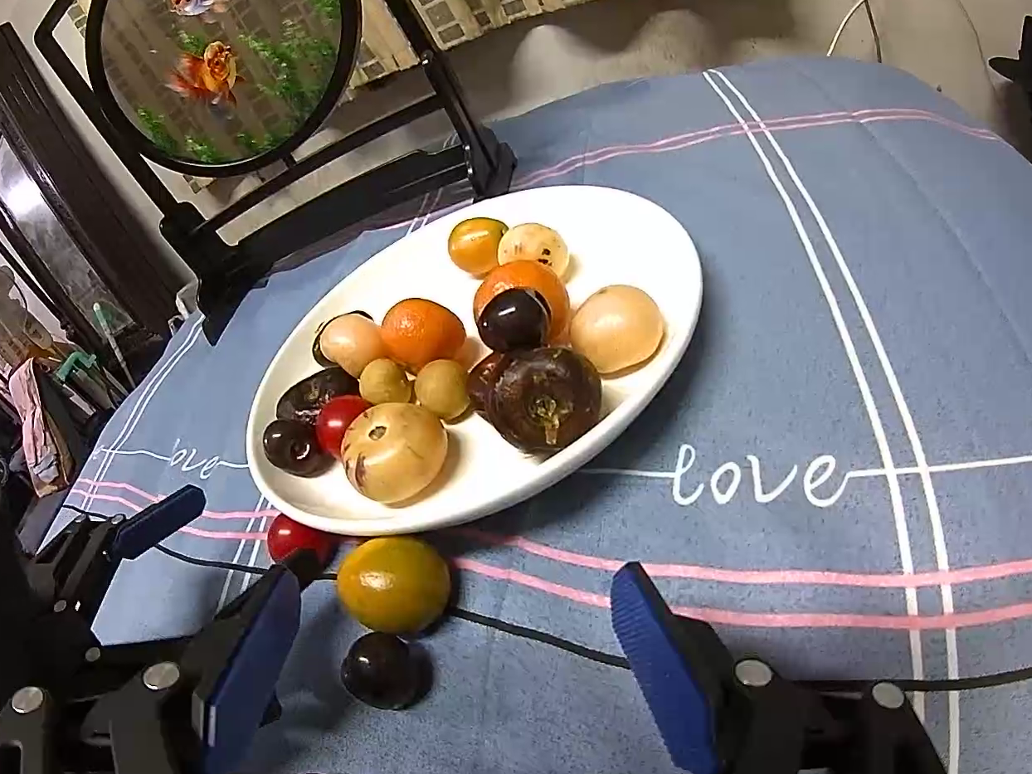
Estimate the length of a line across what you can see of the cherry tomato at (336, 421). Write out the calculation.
Real size ≈ 3.0 cm
Edge pixels: (321, 446), (353, 395)
Apparent size = √((353 - 321)² + (446 - 395)²) = 60 px
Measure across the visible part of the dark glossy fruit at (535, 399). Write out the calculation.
Real size ≈ 4.0 cm
Edge pixels: (492, 397), (601, 402)
Apparent size = √((601 - 492)² + (402 - 397)²) = 109 px
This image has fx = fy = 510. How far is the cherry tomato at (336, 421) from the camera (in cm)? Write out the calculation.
Depth = focal length × real size / apparent size = 510 × 3.0 / 60 = 25.5 cm
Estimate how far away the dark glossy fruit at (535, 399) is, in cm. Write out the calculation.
Depth = focal length × real size / apparent size = 510 × 4.0 / 109 = 18.7 cm
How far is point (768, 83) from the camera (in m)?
0.304
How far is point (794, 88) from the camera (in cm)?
28.3
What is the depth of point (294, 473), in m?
0.252
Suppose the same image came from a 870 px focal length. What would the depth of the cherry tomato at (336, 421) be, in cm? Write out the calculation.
Depth = focal length × real size / apparent size = 870 × 3.0 / 60 = 43.5 cm
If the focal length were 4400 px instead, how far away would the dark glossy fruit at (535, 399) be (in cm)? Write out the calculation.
Depth = focal length × real size / apparent size = 4400 × 4.0 / 109 = 161.5 cm
